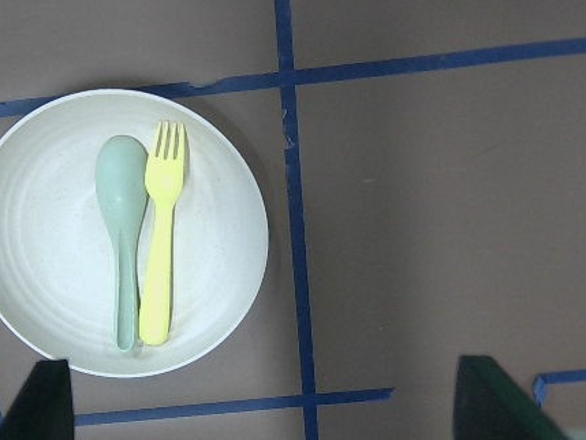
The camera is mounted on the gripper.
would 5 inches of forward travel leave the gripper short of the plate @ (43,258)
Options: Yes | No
Yes

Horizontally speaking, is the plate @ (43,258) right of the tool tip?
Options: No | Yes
No

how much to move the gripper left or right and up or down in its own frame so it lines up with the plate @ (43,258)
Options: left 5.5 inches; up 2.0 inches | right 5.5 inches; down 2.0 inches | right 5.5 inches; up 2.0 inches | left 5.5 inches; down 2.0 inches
left 5.5 inches; down 2.0 inches

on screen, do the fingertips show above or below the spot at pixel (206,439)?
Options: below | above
above

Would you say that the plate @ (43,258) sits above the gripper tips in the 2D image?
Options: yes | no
yes

